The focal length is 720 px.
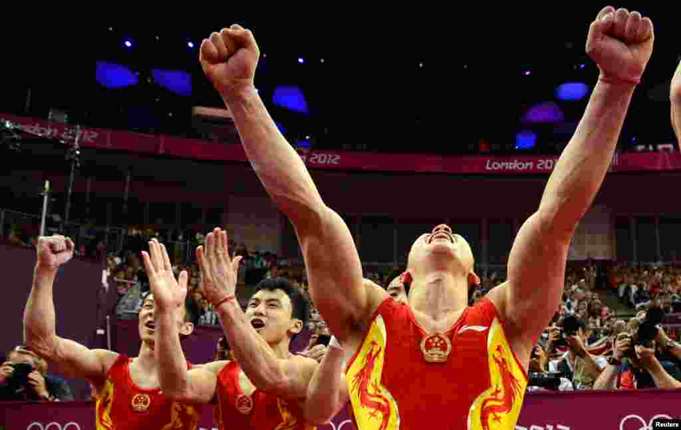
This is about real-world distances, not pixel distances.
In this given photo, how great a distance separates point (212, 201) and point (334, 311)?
23.0 m

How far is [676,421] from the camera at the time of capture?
4391mm

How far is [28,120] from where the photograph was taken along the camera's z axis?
2072 centimetres

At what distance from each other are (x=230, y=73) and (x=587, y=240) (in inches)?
964

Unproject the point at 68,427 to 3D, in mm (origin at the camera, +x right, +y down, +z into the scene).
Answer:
(-2063, 1605, 5488)

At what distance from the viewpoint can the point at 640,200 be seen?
24594 millimetres

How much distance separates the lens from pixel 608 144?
204 centimetres

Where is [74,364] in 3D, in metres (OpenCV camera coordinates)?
(-1.71, 0.96, 4.66)

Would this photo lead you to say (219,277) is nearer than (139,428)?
Yes

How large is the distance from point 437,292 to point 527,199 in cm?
2298

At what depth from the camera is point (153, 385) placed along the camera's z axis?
14.8ft

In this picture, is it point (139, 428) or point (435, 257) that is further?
point (139, 428)

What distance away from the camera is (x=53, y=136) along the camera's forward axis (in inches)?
798

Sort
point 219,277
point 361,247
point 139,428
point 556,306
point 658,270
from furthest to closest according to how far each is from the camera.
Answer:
1. point 361,247
2. point 658,270
3. point 139,428
4. point 219,277
5. point 556,306

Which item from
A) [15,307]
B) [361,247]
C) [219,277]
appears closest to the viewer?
[219,277]

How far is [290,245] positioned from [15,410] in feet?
65.0

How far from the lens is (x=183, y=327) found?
4.90 meters

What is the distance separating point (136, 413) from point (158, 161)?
18799mm

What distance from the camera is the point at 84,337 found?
38.2 feet

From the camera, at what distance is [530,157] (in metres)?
23.1

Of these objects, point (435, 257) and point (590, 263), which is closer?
point (435, 257)

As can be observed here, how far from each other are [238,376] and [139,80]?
23340 mm

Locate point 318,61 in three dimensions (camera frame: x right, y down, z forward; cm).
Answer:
(-76, -538, 2544)
